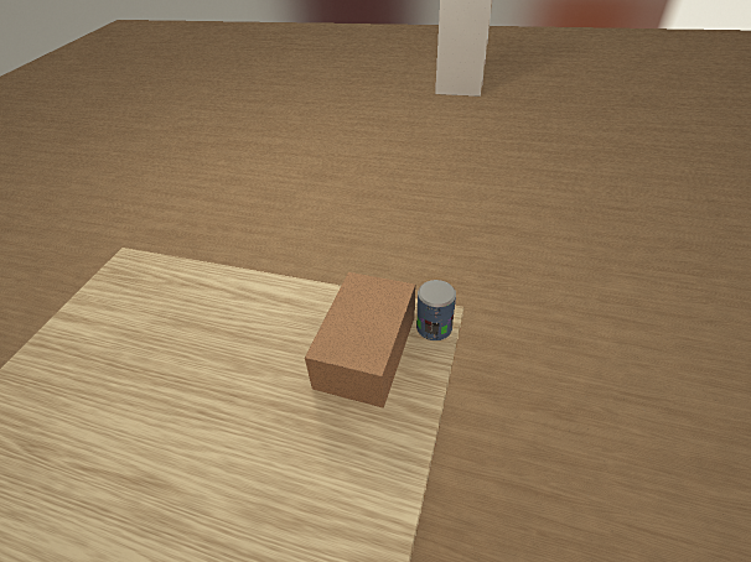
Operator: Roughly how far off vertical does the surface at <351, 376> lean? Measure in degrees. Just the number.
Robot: 0
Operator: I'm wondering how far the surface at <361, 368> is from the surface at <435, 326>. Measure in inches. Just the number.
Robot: 8
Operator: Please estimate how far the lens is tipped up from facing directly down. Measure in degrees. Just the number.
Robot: 46
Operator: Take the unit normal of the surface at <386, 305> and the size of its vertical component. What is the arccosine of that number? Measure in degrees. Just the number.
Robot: 0
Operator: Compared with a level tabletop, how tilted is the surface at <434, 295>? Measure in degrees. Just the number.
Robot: 0
